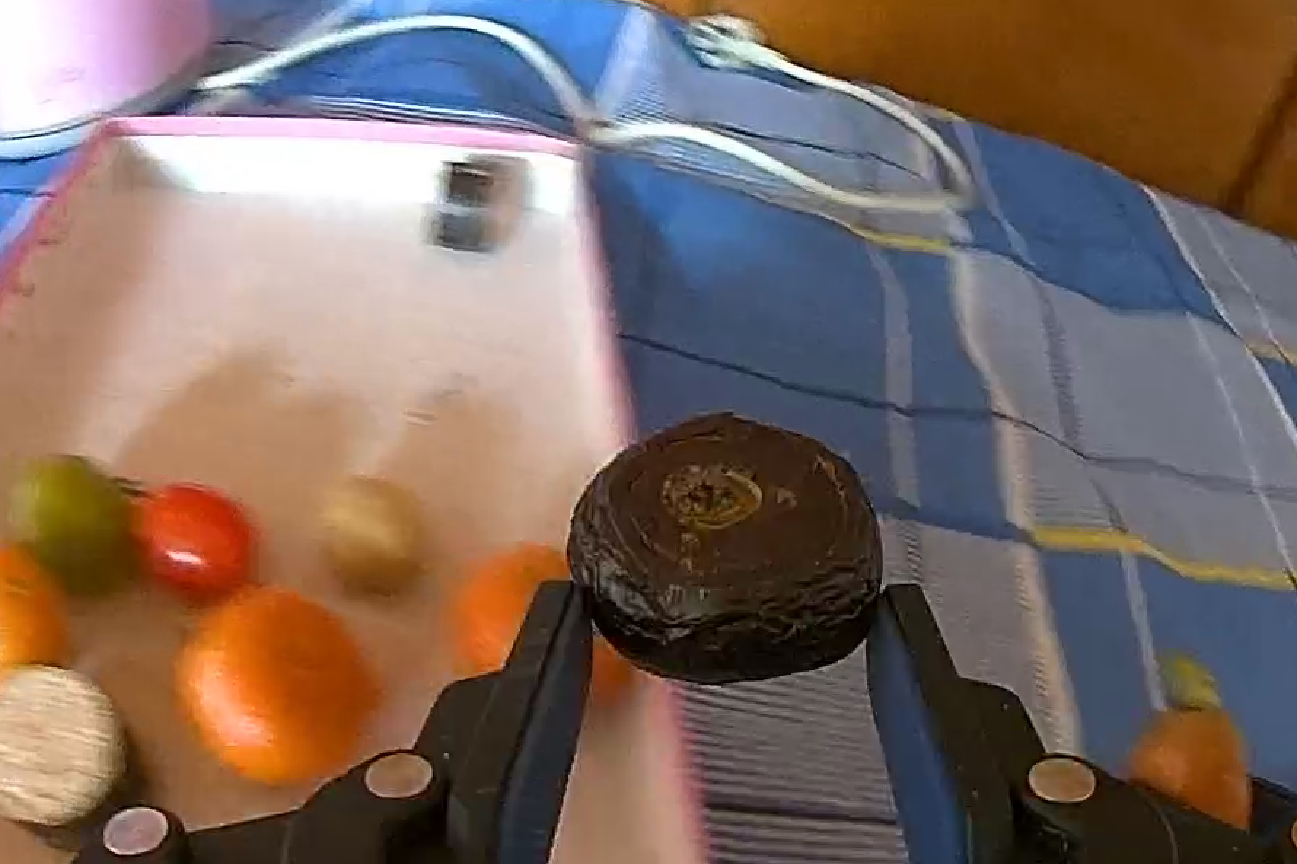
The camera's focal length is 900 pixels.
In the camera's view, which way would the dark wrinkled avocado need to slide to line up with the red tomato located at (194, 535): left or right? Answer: left
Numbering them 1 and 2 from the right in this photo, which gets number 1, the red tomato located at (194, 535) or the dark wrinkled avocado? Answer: the dark wrinkled avocado
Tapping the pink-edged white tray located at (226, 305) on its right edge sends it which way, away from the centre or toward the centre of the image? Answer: away from the centre
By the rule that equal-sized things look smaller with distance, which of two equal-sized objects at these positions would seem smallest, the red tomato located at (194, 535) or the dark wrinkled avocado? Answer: the red tomato
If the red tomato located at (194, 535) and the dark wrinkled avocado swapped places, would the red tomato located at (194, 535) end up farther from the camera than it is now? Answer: no
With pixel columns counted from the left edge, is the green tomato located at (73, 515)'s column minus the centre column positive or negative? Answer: negative
